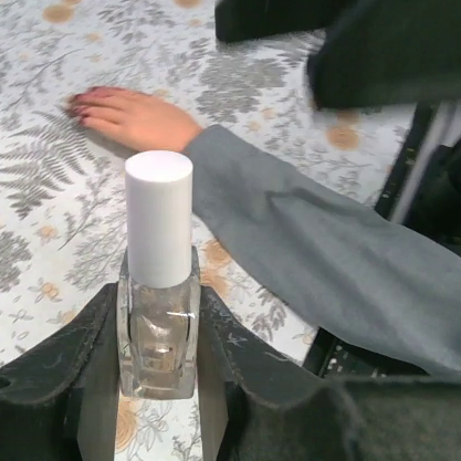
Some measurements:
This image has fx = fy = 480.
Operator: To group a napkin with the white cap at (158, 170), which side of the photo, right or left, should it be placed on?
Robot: left
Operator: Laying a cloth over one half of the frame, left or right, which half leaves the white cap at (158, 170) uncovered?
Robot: right
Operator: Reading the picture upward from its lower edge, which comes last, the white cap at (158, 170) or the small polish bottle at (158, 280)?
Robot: the white cap
